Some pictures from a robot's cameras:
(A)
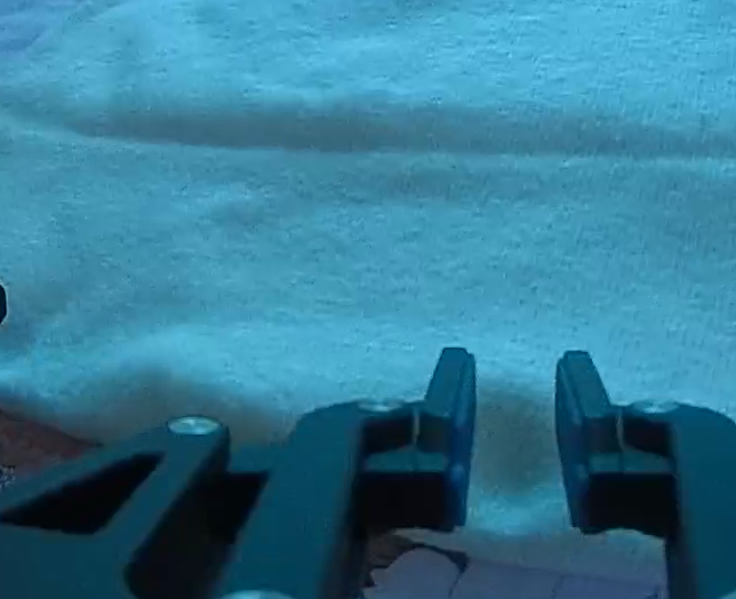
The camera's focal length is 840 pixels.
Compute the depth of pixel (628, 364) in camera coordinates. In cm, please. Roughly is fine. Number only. 19
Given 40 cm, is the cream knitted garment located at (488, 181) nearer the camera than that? Yes.
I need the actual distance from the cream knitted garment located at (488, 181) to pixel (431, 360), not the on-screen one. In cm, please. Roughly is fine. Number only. 6
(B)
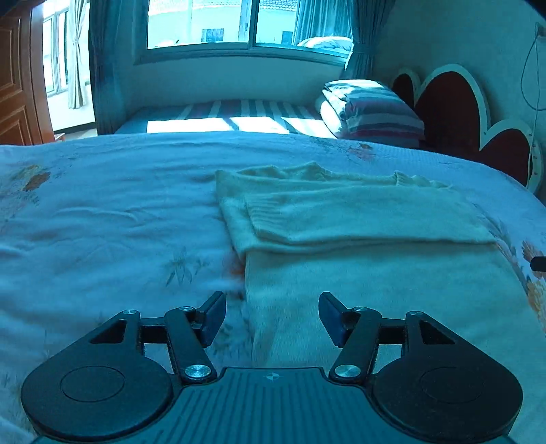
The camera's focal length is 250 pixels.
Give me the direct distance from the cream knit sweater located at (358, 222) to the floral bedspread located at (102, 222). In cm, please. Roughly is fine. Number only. 27
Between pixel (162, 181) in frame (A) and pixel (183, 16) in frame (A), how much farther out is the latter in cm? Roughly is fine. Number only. 8
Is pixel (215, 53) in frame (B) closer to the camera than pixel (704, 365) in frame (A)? No.
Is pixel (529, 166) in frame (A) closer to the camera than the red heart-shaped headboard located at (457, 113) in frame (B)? Yes.
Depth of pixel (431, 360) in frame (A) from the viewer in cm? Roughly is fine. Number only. 21
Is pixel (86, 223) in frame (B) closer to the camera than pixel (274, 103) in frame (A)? Yes.
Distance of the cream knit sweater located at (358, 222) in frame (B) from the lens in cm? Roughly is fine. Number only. 26
